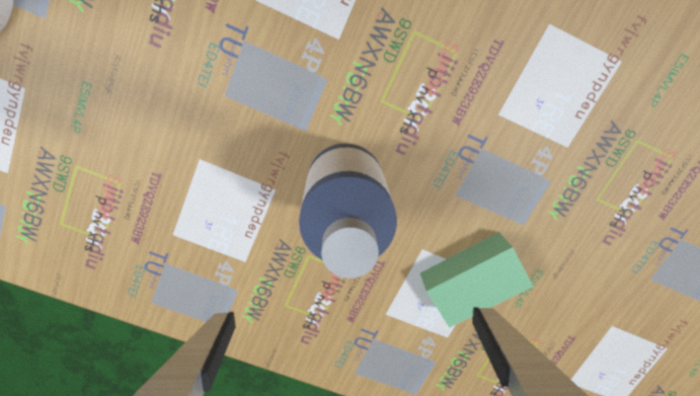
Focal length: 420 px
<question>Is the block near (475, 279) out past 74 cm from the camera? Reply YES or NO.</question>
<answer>NO</answer>
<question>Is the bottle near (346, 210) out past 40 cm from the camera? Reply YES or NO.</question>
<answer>NO</answer>
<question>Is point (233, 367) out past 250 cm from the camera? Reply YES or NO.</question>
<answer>NO</answer>
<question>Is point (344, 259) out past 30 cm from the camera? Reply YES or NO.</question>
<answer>NO</answer>
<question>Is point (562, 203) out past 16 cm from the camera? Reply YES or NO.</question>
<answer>YES</answer>
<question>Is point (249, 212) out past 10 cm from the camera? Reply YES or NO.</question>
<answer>YES</answer>
